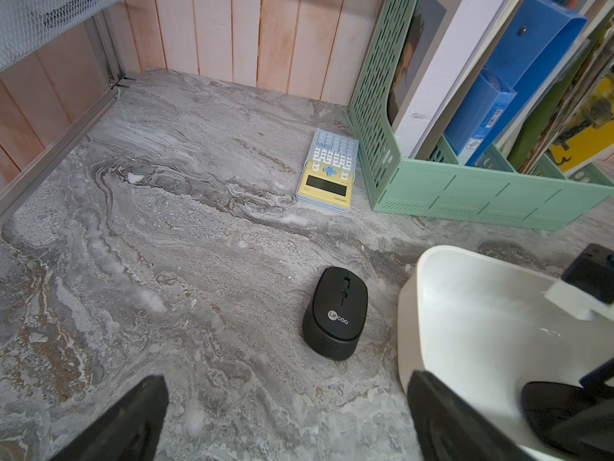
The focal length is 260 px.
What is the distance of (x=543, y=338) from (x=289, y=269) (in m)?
0.301

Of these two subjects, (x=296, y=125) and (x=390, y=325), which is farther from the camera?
(x=296, y=125)

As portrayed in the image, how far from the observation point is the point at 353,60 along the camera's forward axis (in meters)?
0.502

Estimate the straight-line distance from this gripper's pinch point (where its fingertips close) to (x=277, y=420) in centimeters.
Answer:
15.7

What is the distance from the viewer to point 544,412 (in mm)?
249

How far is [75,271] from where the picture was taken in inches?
9.72

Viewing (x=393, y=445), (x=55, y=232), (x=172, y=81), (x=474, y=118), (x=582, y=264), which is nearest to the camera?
(x=582, y=264)

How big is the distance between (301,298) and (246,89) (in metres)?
0.427

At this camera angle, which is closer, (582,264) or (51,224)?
(582,264)

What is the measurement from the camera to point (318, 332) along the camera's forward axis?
241 mm

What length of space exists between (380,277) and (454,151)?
0.184m

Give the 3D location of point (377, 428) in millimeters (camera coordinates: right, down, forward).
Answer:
(61, 163, 228)

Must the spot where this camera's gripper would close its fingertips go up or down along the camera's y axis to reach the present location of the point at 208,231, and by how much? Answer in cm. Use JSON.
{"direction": "up", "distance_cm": 5.0}

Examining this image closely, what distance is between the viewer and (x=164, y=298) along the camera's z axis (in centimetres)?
25.2

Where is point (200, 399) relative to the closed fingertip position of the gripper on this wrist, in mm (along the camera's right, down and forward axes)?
(-84, 82, 117)

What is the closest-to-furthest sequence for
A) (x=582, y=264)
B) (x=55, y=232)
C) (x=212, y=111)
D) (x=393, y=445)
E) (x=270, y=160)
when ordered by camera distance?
(x=582, y=264), (x=393, y=445), (x=55, y=232), (x=270, y=160), (x=212, y=111)

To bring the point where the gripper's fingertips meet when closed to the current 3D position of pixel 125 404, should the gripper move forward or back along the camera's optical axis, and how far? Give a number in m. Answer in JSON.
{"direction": "back", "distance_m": 0.024}

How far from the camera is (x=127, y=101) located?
1.390ft

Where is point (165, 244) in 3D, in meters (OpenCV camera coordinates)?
(-0.164, 0.016, 0.286)

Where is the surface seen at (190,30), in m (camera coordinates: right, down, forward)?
(-0.215, -0.344, 0.467)

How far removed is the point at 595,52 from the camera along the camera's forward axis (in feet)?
0.957

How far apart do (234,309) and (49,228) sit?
0.747 ft

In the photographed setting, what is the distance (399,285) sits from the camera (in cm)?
32.0

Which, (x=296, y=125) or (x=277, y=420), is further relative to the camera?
(x=296, y=125)

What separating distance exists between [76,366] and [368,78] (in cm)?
52.1

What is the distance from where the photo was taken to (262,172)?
0.388 metres

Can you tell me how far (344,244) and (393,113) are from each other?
0.585 feet
